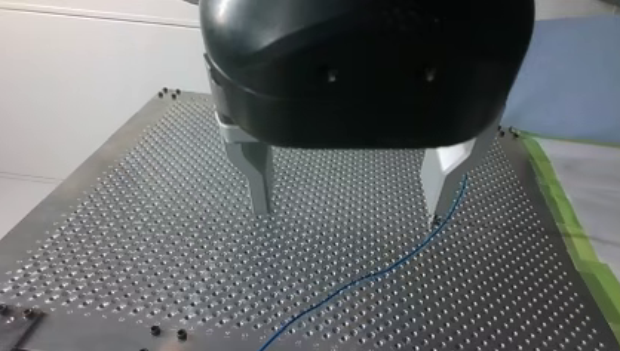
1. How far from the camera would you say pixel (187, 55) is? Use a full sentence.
Looking through the camera, pixel (187, 55) is about 151.4 centimetres away.
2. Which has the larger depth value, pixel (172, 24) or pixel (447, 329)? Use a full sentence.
Ranking pixel (172, 24) and pixel (447, 329) by depth, the farther comes out as pixel (172, 24).
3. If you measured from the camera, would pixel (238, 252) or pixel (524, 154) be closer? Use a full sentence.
For pixel (238, 252) versus pixel (524, 154), closer to the camera is pixel (238, 252).
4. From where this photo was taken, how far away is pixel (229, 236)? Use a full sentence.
The depth of pixel (229, 236) is 63.9 centimetres.
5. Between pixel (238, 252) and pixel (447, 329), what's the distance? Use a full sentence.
Between pixel (238, 252) and pixel (447, 329), the distance is 28.3 centimetres.
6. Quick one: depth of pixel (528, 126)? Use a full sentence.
In camera coordinates, pixel (528, 126) has a depth of 116.2 centimetres.
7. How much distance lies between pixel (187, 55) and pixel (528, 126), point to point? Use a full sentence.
Measured in 3D, the distance from pixel (187, 55) to pixel (528, 126) is 106.5 centimetres.
